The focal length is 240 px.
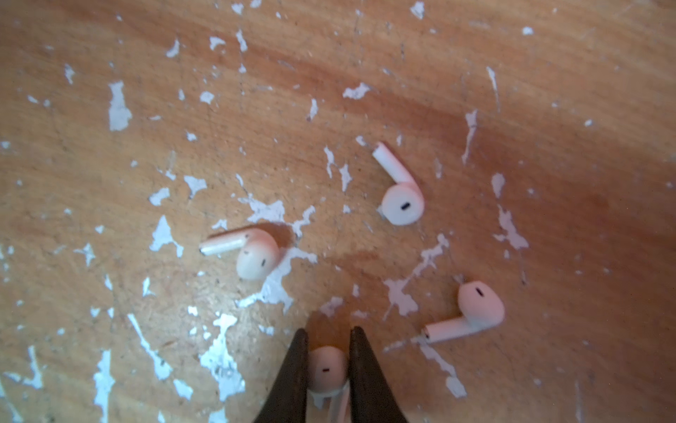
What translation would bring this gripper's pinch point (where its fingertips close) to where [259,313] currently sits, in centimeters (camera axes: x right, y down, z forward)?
(-2.9, -0.8, 0.6)

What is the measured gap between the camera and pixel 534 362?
0.103 m

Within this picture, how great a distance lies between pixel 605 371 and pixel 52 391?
0.233 metres

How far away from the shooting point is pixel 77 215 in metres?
0.099

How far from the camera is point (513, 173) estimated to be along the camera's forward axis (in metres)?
0.105

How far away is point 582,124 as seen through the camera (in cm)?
10.7

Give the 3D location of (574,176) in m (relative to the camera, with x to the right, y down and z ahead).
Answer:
(0.110, -0.012, 0.106)

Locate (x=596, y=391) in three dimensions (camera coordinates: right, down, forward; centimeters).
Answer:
(11.6, 7.6, 10.3)

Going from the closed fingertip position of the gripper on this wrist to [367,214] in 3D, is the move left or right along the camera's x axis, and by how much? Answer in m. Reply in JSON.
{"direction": "right", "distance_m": 0.017}

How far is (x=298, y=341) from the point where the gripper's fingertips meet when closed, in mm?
12

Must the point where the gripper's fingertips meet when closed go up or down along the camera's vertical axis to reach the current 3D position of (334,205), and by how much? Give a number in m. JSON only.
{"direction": "up", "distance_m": 0.050}

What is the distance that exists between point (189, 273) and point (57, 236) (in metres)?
0.056

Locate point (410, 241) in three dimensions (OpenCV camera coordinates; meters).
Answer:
(0.035, 0.015, 0.103)

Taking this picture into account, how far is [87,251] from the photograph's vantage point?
0.325 feet

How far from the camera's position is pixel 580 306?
10.4 centimetres

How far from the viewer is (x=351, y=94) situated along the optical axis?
0.342 ft

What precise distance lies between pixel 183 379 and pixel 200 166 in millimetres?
83

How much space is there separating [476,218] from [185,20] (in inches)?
5.95

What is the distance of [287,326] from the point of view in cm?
10.0

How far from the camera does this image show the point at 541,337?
0.103 m

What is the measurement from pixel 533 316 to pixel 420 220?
0.207 feet

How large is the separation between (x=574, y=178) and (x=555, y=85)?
4.0 cm
